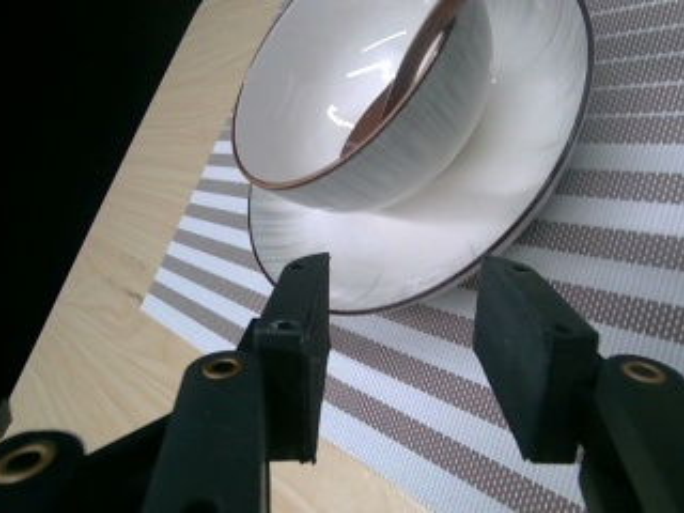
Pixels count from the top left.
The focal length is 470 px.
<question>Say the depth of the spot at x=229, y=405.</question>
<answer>6 cm</answer>
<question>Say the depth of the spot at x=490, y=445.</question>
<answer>16 cm</answer>
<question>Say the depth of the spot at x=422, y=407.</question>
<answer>18 cm</answer>
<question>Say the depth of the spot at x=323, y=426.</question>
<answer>21 cm</answer>
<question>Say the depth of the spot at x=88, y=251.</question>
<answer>50 cm</answer>
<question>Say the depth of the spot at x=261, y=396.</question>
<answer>6 cm</answer>
